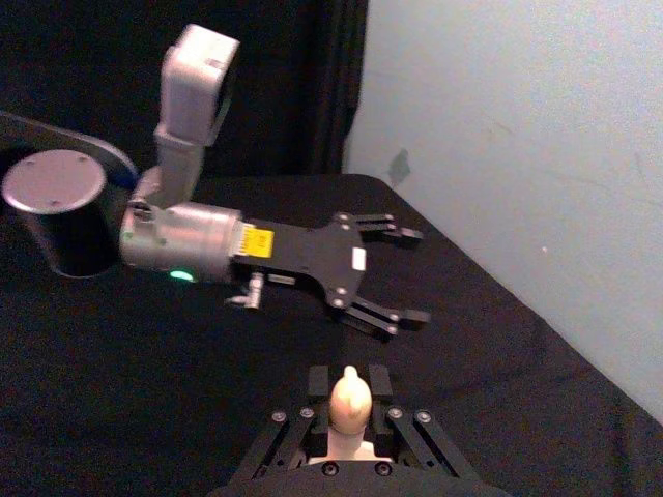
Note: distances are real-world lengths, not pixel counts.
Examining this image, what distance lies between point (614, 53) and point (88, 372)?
0.56 meters

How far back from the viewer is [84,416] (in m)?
0.31

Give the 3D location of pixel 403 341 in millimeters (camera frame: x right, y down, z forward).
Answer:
(78, 97, 429)

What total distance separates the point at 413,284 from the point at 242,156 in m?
0.53

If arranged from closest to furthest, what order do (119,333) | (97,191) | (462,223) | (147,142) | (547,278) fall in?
1. (97,191)
2. (119,333)
3. (547,278)
4. (462,223)
5. (147,142)

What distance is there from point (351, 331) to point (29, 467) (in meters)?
0.28

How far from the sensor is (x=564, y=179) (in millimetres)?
449

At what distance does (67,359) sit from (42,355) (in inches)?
0.85

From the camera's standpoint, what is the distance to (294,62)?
0.82 m

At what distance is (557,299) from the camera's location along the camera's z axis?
47.2 centimetres

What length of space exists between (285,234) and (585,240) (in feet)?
1.09

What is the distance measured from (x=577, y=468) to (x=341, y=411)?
11.54 inches

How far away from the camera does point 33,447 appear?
282mm

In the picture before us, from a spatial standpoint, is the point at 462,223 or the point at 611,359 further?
the point at 462,223

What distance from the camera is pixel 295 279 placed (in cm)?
29.9

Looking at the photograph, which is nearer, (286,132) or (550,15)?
(550,15)

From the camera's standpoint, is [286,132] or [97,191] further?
[286,132]

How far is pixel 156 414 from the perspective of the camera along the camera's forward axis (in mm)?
319

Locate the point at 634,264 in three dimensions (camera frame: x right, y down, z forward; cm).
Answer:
(29.5, 1.5, 39.1)

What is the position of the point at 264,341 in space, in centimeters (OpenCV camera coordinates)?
(-6.4, 9.2, 40.6)

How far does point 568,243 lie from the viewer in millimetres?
453

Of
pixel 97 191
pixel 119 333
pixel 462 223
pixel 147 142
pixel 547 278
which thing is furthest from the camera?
pixel 147 142

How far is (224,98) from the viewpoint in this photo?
0.20 metres
